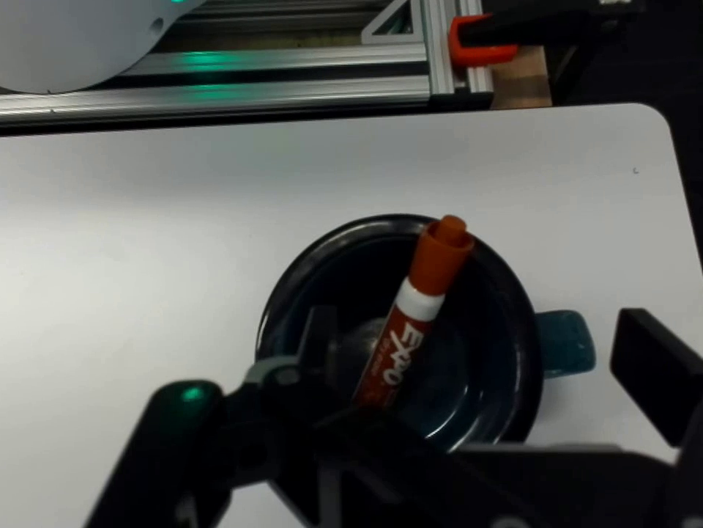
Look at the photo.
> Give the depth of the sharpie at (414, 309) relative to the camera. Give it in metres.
Approximately 0.196 metres.
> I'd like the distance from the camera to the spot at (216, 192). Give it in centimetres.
Estimated at 30.2 centimetres.
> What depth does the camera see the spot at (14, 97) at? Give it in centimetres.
That's 31.5 centimetres.
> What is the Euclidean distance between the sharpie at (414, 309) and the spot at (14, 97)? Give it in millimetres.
About 270 millimetres.
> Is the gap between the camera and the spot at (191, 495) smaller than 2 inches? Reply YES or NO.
NO
